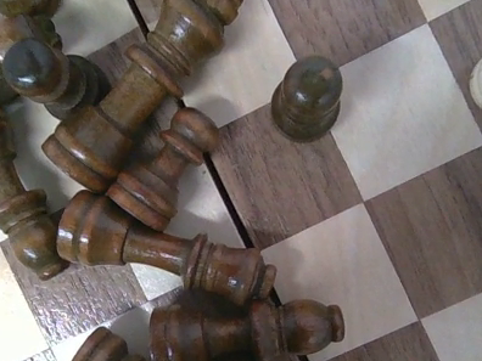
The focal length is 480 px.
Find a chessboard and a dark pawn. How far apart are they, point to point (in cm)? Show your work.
Chessboard: at (401, 219), depth: about 11.0 cm
Dark pawn: at (66, 83), depth: about 9.9 cm
Gap in the image plane: about 7.9 cm
Depth gap = 11.0 - 9.9 = 1.1 cm
Straight-line distance = sqrt(gap in the image plane^2 + depth gap^2) = sqrt(7.9^2 + 1.1^2) = 8.0 cm
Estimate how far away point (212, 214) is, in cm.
11.6
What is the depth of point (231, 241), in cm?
11.5
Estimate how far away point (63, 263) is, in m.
0.114
